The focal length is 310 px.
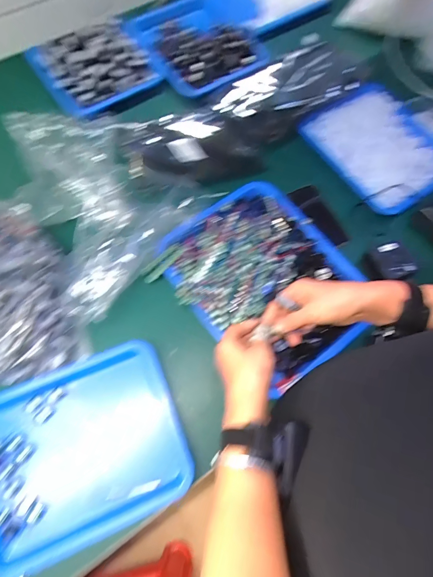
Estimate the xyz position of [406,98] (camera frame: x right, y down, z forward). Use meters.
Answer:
(0.456, -0.458, 0.741)

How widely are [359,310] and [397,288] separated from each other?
0.05 metres

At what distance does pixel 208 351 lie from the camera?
2.044ft

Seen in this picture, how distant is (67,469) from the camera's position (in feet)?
1.72

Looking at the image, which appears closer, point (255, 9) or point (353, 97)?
point (353, 97)

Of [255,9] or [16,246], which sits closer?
[16,246]

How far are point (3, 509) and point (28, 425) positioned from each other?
0.396 ft

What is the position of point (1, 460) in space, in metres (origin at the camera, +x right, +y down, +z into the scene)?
(-0.352, 0.282, 0.504)

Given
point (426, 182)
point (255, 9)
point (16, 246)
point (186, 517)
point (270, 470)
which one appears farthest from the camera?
point (186, 517)

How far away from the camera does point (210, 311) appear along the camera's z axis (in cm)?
53.9

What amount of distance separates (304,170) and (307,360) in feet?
1.42

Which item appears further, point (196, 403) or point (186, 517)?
point (186, 517)

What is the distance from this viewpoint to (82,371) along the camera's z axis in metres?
0.55

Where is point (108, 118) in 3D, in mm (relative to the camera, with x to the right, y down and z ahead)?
(-256, -403, 730)

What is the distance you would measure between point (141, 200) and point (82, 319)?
0.27m

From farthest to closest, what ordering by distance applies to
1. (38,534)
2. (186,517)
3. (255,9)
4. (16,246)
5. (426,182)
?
(186,517) → (255,9) → (426,182) → (16,246) → (38,534)

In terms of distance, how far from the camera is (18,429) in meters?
0.52

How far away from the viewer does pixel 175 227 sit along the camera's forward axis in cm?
62.9

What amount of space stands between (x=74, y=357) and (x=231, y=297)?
0.31m

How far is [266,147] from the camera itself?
2.247 ft

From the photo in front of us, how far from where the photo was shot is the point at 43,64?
0.75 m

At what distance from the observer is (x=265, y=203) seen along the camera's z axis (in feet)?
2.11

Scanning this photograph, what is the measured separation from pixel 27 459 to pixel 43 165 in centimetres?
56.2
